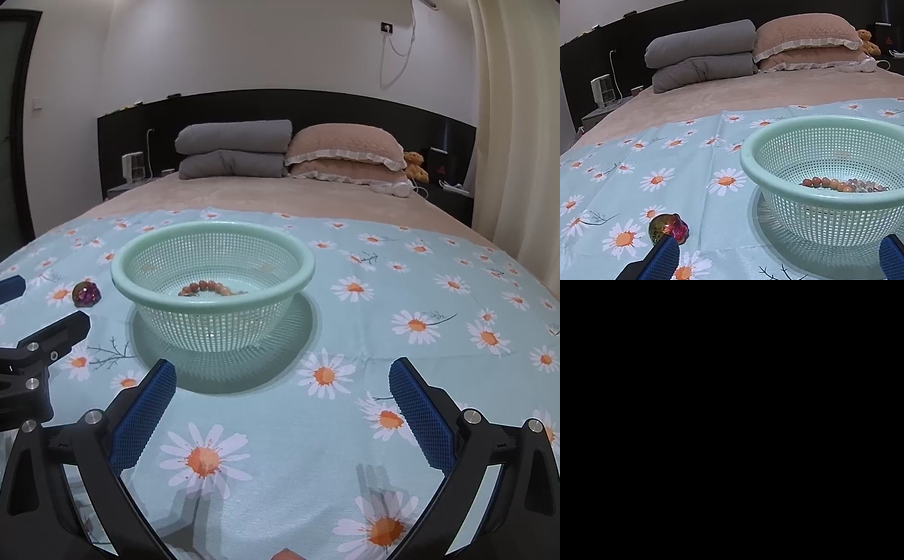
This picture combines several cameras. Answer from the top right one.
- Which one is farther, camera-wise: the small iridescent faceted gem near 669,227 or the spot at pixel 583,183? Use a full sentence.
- Checking the small iridescent faceted gem near 669,227 against the spot at pixel 583,183, the farther from the camera turns out to be the spot at pixel 583,183.
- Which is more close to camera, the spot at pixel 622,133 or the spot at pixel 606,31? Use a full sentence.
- Of the spot at pixel 622,133 and the spot at pixel 606,31, the lower depth value goes to the spot at pixel 622,133.
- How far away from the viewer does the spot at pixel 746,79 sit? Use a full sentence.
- The z-distance from the camera to the spot at pixel 746,79 is 1.204 m.
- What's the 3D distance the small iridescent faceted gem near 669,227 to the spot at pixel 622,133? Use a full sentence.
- The estimated distance from the spot at pixel 622,133 to the small iridescent faceted gem near 669,227 is 0.565 m.
